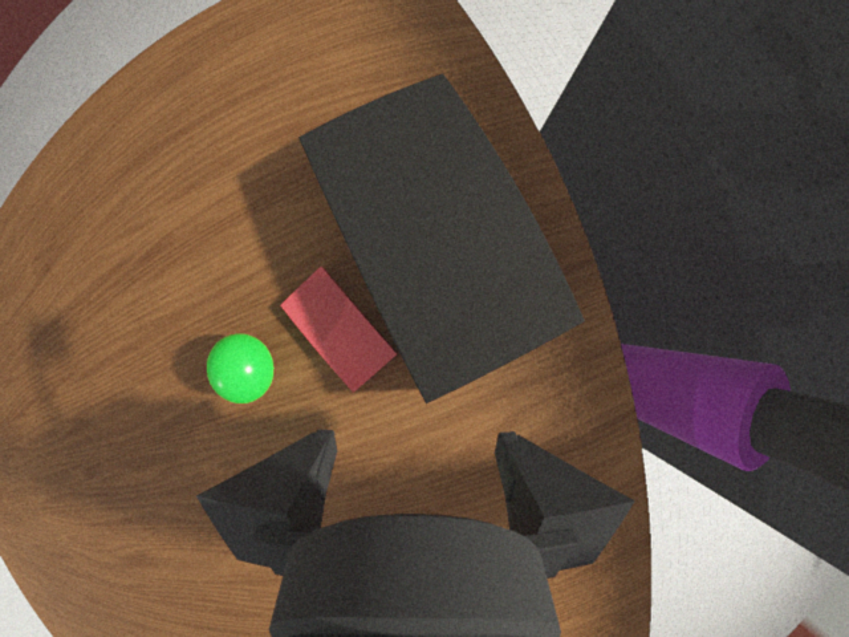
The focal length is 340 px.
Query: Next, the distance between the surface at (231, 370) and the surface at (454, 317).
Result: ~12 centimetres.
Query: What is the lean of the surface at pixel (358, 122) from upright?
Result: ~90 degrees.
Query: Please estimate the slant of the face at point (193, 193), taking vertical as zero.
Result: ~90 degrees.
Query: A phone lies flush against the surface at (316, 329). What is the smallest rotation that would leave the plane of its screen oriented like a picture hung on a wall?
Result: ~90 degrees.
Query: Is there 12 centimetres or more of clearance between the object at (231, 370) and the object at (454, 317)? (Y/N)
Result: N.
